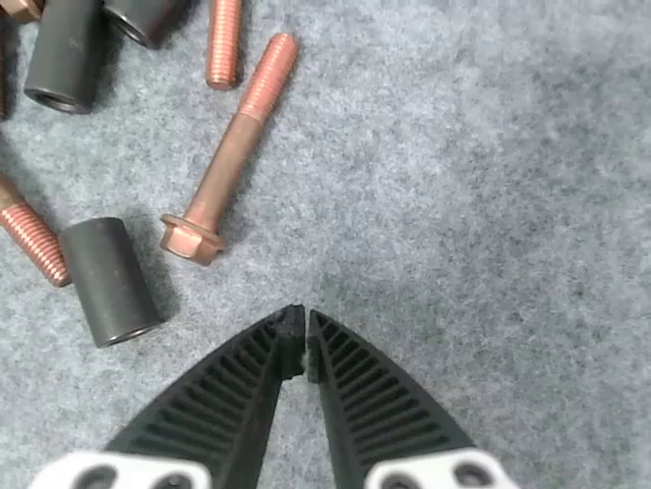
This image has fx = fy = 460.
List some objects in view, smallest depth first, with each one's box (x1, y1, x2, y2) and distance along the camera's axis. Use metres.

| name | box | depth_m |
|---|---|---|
| copper flange bolt | [161, 34, 298, 266] | 0.128 |
| copper flange bolt | [0, 173, 70, 287] | 0.137 |
| copper flange bolt | [205, 0, 242, 90] | 0.142 |

